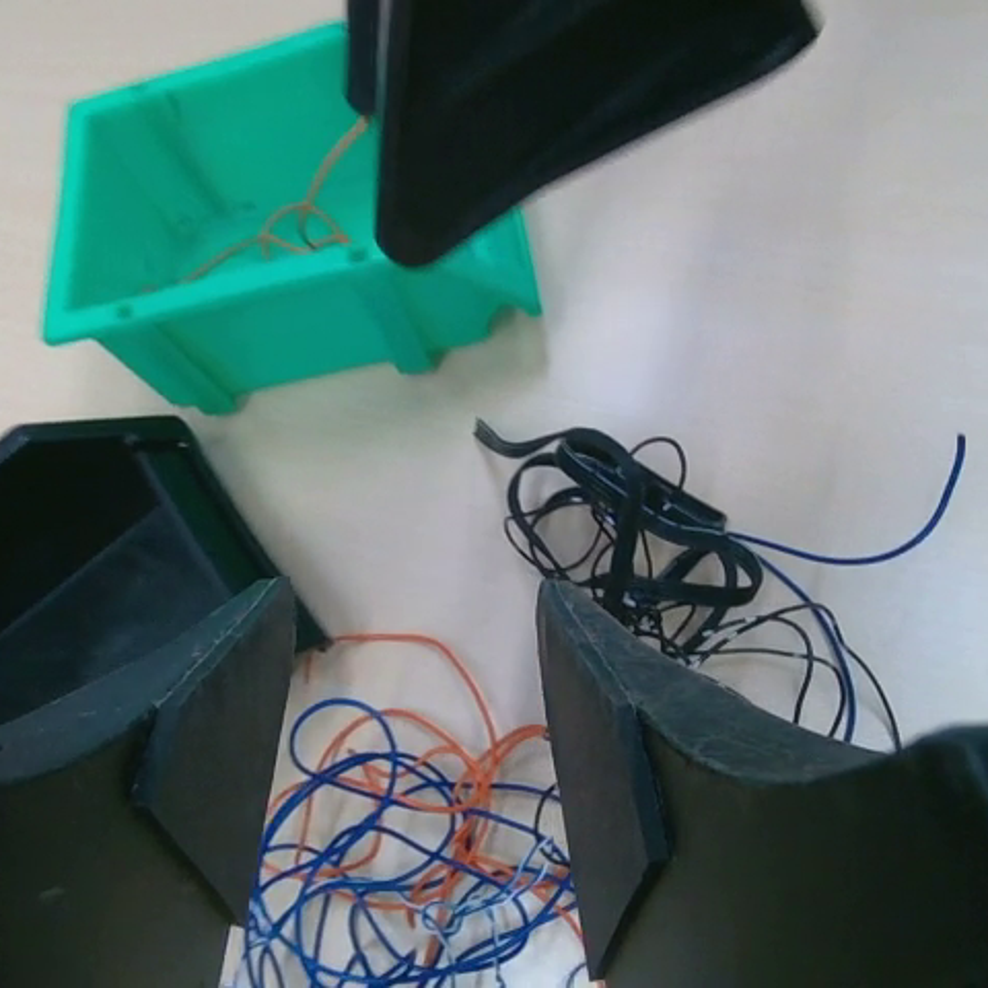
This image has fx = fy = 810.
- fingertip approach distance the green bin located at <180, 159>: 26.2 cm
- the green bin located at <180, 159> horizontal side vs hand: left
